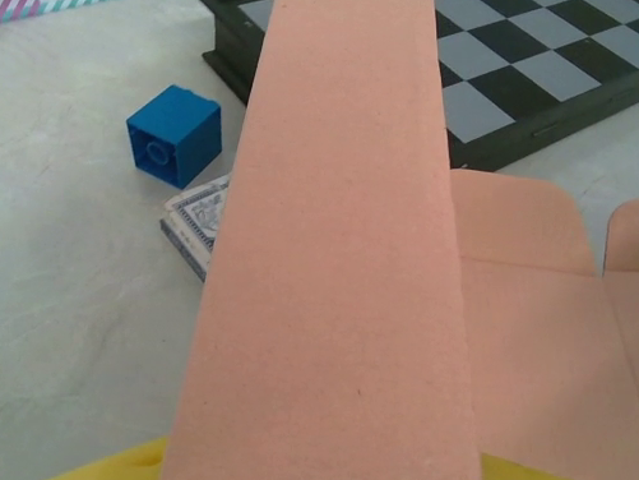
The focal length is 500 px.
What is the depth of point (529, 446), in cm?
18.5
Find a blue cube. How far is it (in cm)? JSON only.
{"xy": [175, 135], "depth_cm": 24.6}
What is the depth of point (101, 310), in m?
0.223
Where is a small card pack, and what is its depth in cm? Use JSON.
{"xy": [197, 221], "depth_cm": 23.3}
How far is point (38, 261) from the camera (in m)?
0.234
